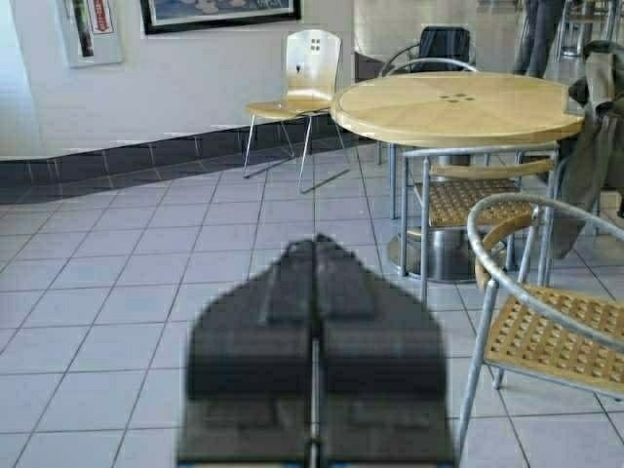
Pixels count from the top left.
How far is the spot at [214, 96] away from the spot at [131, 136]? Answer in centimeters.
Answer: 51
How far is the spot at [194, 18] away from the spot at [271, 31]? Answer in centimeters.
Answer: 42
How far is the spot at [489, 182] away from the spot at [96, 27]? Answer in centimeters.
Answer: 220
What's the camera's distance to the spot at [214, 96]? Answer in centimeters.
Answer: 353
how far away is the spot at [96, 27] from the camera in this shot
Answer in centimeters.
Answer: 322
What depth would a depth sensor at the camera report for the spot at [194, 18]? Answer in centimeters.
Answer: 336
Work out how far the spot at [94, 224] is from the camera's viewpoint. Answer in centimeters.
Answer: 296
